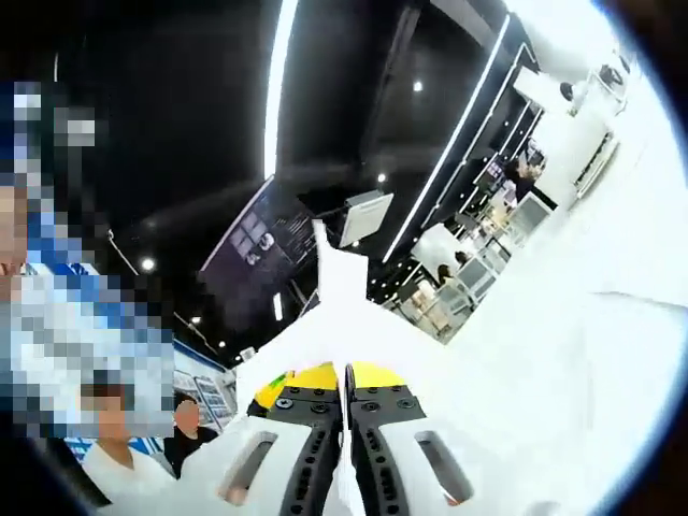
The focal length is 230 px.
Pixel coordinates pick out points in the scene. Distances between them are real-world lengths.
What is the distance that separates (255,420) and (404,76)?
3.233 metres

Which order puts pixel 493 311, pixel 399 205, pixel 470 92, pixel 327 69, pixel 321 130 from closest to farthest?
pixel 493 311 → pixel 327 69 → pixel 321 130 → pixel 470 92 → pixel 399 205

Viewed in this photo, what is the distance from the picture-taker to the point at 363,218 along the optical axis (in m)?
3.590

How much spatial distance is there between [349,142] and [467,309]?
3017mm

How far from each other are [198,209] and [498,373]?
2.726 metres

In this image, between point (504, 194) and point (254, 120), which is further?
point (504, 194)

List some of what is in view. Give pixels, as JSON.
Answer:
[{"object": "table", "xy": [586, 323]}]

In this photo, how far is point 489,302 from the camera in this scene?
0.585 meters

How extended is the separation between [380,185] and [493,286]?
125.39 inches

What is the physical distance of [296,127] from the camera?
2.070 m

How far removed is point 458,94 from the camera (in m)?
2.638

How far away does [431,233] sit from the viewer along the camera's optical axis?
260.30 inches

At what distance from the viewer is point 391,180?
3662 mm

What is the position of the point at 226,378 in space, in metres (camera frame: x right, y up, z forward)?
(-2.485, -2.478, 3.836)

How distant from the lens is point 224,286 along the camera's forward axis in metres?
0.870

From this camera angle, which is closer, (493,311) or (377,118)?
(493,311)

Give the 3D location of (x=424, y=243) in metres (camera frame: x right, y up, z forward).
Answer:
(2.422, 0.546, 6.564)

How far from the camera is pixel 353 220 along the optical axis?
3.462 metres
